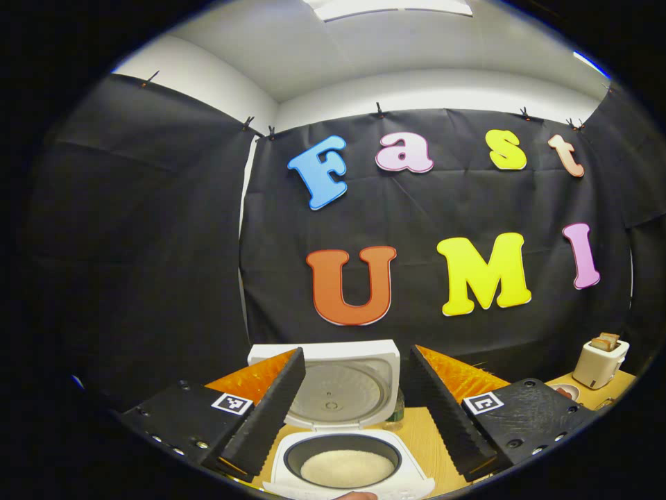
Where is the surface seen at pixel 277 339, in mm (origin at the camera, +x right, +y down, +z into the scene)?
(-218, 376, 758)

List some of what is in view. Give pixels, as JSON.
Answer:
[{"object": "open rice cooker", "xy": [345, 455]}]

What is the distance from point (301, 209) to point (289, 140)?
0.436 m

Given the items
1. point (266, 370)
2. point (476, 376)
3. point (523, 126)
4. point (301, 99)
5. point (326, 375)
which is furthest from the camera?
point (301, 99)

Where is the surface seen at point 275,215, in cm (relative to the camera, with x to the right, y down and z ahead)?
(-23.7, -15.6, 86.7)

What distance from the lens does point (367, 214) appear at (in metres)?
0.770

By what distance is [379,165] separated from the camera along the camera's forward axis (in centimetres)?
78.3

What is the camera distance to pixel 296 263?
0.805 metres

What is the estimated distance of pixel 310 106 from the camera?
1321 millimetres

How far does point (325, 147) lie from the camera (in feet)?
2.848

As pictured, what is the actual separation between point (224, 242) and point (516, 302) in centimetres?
107.2

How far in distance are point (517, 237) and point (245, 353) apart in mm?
1114

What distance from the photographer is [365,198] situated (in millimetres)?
783

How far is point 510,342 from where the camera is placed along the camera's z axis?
1.637 feet

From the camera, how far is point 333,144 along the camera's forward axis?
85.9 centimetres

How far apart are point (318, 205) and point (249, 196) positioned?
1.086 feet

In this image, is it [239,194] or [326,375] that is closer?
[326,375]

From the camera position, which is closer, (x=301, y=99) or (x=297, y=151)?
(x=297, y=151)
